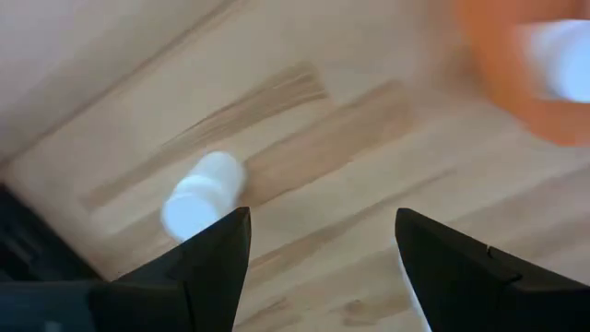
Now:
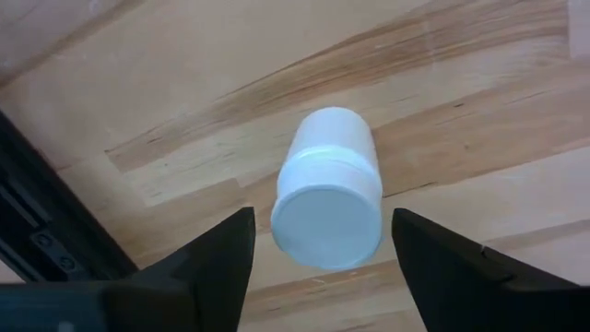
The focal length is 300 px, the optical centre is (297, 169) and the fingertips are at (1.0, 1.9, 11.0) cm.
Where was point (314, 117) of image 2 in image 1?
[203, 159]
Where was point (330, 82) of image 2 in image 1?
[210, 137]
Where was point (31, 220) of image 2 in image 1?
[27, 255]
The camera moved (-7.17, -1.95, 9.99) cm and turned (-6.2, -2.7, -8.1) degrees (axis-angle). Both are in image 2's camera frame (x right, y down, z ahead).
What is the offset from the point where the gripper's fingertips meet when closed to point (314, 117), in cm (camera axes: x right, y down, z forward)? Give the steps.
Same point in image 1: (203, 159)
Lens distortion: small
Corrected for the turn = (203, 159) rotated by (6.2, 2.7, 8.1) degrees = (222, 115)
Parallax in x = 222 - 314 = -92 px
Pixels from centre = 222 - 297 = -75 px
Depth = (focal length * move right - pixels from centre * move ahead) / parallax = (300 * (-7.17) - (-75) * 9.99) / (-92) = (-2151 - (-749.25)) / (-92) = -1401.75 / (-92) = 15.2 cm
Right of the camera = (x - centre x) * depth / focal length = (314 - 297) * 15.2 / 300 = 0.9 cm
Down from the camera = (y - centre y) * depth / focal length = (117 - 169) * 15.2 / 300 = -2.6 cm
From the fingertips = (right, down, depth) - fingertips = (0.9, -2.6, 15.2) - (1.0, 1.9, 11.0) = (-0.1, -4.5, 4.2) cm
Between the fingers? no
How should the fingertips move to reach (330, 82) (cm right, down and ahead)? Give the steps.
Same point in image 1: (210, 137)
Lens distortion: small
Corrected for the turn = (210, 137) rotated by (6.2, 2.7, 8.1) degrees = (231, 93)
Parallax in x = 231 - 330 = -99 px
Pixels from centre = 231 - 297 = -66 px
Depth = (focal length * move right - pixels from centre * move ahead) / parallax = (300 * (-7.17) - (-66) * 9.99) / (-99) = (-2151 - (-659.34)) / (-99) = -1491.66 / (-99) = 15.1 cm
Right of the camera = (x - centre x) * depth / focal length = (330 - 297) * 15.1 / 300 = 1.7 cm
Down from the camera = (y - centre y) * depth / focal length = (82 - 169) * 15.1 / 300 = -4.4 cm
From the fingertips = (right, down, depth) - fingertips = (1.7, -4.4, 15.1) - (1.0, 1.9, 11.0) = (0.7, -6.3, 4.1) cm
Between the fingers? no
